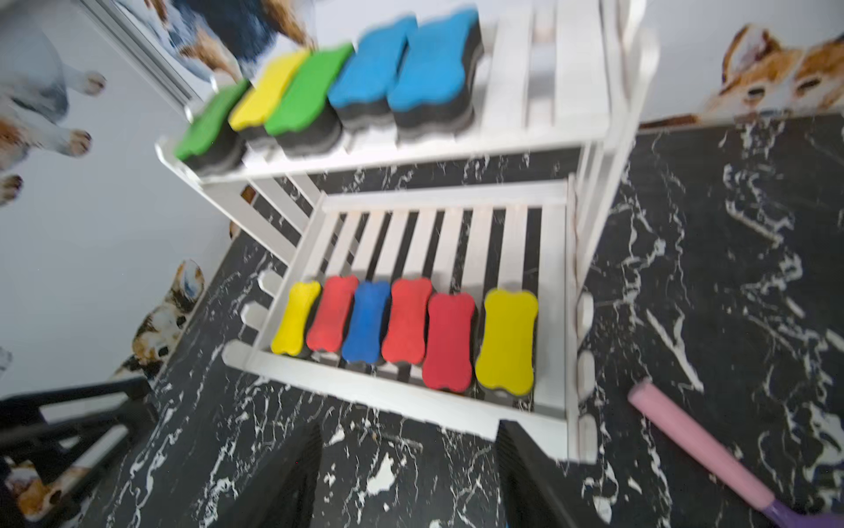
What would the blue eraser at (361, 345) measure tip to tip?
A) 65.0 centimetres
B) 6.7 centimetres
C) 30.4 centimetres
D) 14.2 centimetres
B) 6.7 centimetres
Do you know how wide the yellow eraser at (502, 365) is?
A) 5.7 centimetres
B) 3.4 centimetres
B) 3.4 centimetres
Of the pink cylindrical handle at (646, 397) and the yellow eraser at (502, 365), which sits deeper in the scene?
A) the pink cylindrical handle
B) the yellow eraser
A) the pink cylindrical handle
